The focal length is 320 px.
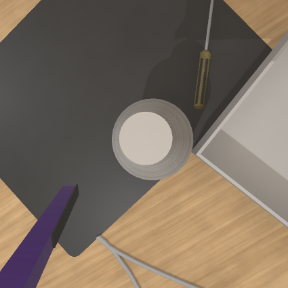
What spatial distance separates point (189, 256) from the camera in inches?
14.02

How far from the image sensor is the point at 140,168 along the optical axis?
21.7 cm

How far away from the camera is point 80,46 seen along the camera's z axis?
0.366 metres

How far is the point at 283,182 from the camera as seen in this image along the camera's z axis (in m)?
0.344

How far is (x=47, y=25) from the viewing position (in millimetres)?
370

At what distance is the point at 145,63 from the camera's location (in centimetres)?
35.9

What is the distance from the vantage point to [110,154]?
14.30 inches

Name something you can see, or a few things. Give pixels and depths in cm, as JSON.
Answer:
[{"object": "screwdriver", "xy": [203, 68], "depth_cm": 34.2}, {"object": "bottle", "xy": [153, 139], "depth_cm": 18.0}]

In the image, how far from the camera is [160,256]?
359 millimetres

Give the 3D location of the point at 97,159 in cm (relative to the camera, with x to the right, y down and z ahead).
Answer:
(-5.3, 1.7, 36.5)

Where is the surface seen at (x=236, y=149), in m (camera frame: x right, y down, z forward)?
(0.099, 0.006, 0.348)
